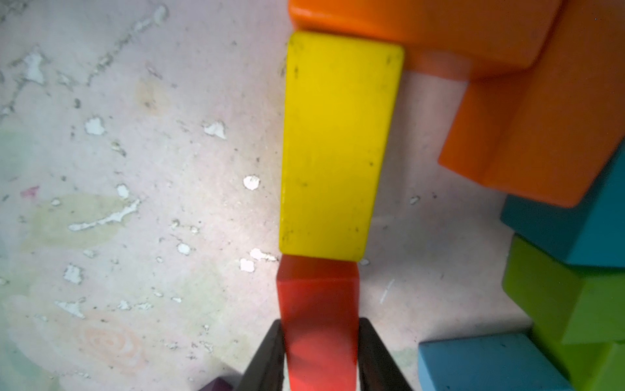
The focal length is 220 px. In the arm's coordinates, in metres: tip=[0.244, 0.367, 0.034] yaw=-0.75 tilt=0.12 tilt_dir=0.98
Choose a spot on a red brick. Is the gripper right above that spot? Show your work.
Red brick: pixel (318, 304)
Spot straight below the gripper: (315, 325)
Offset right in the picture ≈ 0.001 m
Offset up in the picture ≈ 0.020 m
Picture right, in the arm's axes = (cos(yaw), sin(yaw)) = (cos(-0.75), sin(-0.75)) = (0.732, -0.682)
Picture up, in the arm's axes = (-sin(yaw), cos(yaw)) = (0.682, 0.732)
Move = offset right · picture right + offset up · picture up = 0.001 · (0.732, -0.682) + 0.020 · (0.682, 0.732) = (0.014, 0.014) m
Goal = tip + move = (0.244, 0.367) + (0.014, 0.014) = (0.258, 0.381) m
Distance to move = √(0.014² + 0.014²) = 0.01980 m
Lined up (within 0.02 m)? 0.01980 < 0.02, so yes
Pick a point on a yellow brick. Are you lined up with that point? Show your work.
Yellow brick: pixel (338, 145)
Spot straight below the gripper: (315, 325)
Offset right in the picture ≈ 0.007 m
Offset up in the picture ≈ 0.072 m
Picture right, in the arm's axes = (cos(yaw), sin(yaw)) = (cos(-0.75), sin(-0.75)) = (0.732, -0.682)
Picture up, in the arm's axes = (-sin(yaw), cos(yaw)) = (0.682, 0.732)
Move = offset right · picture right + offset up · picture up = 0.007 · (0.732, -0.682) + 0.072 · (0.682, 0.732) = (0.054, 0.048) m
Goal = tip + move = (0.244, 0.367) + (0.054, 0.048) = (0.298, 0.415) m
Distance to move = √(0.054² + 0.048²) = 0.072 m
Lined up (within 0.02 m)? 0.072 ≥ 0.02, so no
